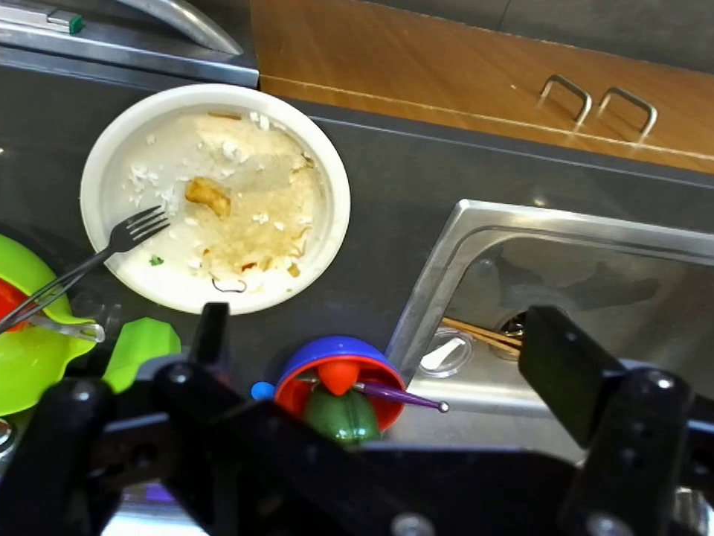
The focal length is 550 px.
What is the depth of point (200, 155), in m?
0.447
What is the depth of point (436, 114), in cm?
59.8
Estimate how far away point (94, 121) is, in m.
0.431
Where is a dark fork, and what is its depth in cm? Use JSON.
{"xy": [146, 222], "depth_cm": 47.4}
